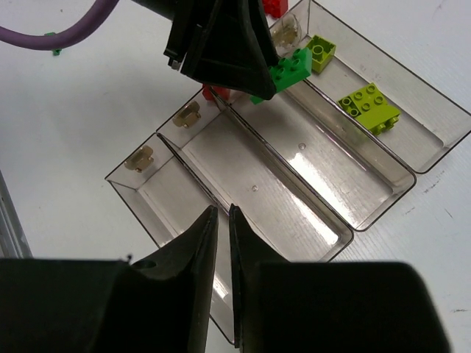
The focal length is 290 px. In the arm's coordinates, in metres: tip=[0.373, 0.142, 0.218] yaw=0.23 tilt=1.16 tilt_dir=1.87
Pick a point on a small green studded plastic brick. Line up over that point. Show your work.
Small green studded plastic brick: pixel (291, 70)
Where the gripper would land: (259, 239)
Offset right in the image ≈ 0.042 m
Offset up in the image ≈ 0.141 m
Image right, in the arm's axes = (cos(yaw), sin(yaw)) = (cos(0.23), sin(0.23)) = (0.974, 0.228)
Image up, in the arm's axes = (-sin(yaw), cos(yaw)) = (-0.228, 0.974)
Move = offset right × image right + offset up × image up = 0.042 × (0.974, 0.228) + 0.141 × (-0.228, 0.974) = (0.009, 0.147) m
Goal = tip + move = (0.373, 0.142) + (0.009, 0.147) = (0.382, 0.289) m
Distance to move = √(0.009² + 0.147²) = 0.147 m
Lined up already (within 0.02 m)? 0.147 ≥ 0.02, so no
